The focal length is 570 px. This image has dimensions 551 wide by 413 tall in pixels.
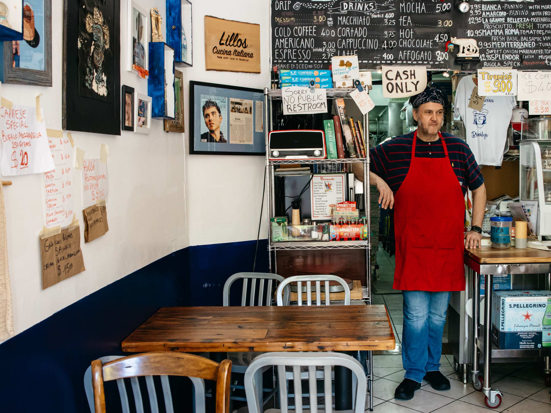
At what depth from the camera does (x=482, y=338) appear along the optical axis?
383 cm

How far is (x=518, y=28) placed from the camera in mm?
4234

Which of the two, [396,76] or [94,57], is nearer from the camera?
[94,57]

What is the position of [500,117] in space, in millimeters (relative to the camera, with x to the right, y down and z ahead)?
(2081, -827, 5102)

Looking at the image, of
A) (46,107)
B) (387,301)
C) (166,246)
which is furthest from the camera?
(387,301)

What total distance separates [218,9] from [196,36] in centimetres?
28

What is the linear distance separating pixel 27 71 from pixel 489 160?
4298 millimetres

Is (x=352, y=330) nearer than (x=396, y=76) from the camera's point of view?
Yes

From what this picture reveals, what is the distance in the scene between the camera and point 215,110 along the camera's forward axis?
406cm

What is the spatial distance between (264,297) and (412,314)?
3.41 feet

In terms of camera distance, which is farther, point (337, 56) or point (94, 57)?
point (337, 56)

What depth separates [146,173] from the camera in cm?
314

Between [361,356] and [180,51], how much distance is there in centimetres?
224

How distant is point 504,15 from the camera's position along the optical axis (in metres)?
4.24

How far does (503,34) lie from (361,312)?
2665 millimetres

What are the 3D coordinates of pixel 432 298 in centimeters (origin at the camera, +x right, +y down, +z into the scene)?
(107, 63, 383)

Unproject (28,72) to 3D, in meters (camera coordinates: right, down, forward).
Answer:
(-0.80, -0.44, 1.91)

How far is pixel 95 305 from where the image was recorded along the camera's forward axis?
7.95 feet

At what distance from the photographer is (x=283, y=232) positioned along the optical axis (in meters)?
4.10

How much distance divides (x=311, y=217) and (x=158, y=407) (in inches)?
73.0

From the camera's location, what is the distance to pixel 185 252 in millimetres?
3938

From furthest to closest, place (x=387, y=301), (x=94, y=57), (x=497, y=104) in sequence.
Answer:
(x=387, y=301) → (x=497, y=104) → (x=94, y=57)

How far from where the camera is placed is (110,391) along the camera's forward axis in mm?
2596
